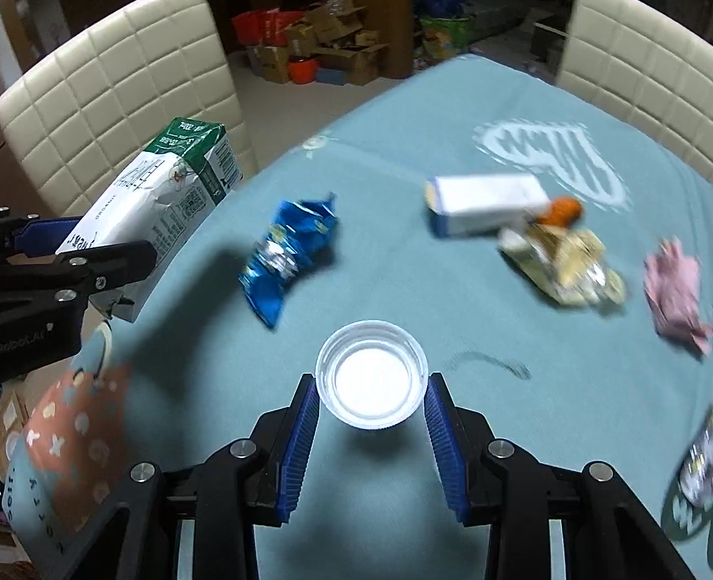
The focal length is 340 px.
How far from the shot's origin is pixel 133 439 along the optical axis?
16.7 cm

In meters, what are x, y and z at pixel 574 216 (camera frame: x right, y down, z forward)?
(0.160, -0.056, 0.212)

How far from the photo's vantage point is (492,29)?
249.6cm

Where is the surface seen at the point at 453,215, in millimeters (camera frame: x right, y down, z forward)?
(63, -49, 213)

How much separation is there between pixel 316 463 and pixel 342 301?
0.318 feet

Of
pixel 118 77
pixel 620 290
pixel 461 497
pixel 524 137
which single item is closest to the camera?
pixel 461 497

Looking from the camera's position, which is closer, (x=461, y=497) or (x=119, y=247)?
(x=461, y=497)

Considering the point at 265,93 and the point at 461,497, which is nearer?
the point at 461,497

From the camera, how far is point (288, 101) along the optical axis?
187.0 centimetres

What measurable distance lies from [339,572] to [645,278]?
290mm

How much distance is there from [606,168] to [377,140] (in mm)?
241

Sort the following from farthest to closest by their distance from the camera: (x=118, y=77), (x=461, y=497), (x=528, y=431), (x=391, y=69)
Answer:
(x=391, y=69) → (x=118, y=77) → (x=528, y=431) → (x=461, y=497)

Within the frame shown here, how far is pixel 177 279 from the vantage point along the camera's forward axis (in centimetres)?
23.0

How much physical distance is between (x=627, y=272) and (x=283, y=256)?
253mm

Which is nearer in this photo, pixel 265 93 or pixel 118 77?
pixel 118 77

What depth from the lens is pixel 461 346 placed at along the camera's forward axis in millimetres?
187

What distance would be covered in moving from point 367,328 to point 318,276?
9.4 cm

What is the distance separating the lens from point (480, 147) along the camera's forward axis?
285 mm

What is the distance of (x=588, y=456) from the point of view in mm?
143

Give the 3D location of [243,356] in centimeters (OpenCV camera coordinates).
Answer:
(-6.8, 3.9, 19.4)

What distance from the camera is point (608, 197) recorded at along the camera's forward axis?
9.70 inches

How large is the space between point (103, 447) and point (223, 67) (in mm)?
577

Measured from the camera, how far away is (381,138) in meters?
0.297
